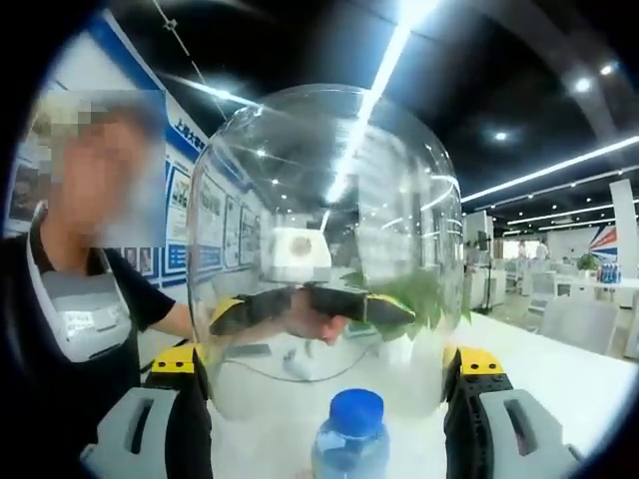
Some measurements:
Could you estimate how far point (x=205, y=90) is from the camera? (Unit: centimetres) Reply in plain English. From where the picture was taken, point (x=205, y=90) is about 138.2 cm away.
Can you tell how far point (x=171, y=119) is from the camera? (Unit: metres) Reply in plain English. Point (x=171, y=119) appears at a camera distance of 1.394 m.
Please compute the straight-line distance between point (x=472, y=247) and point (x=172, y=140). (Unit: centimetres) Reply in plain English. The vector from point (x=472, y=247) to point (x=172, y=140) has a length of 498.5 cm.
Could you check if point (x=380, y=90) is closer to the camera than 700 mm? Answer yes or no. No
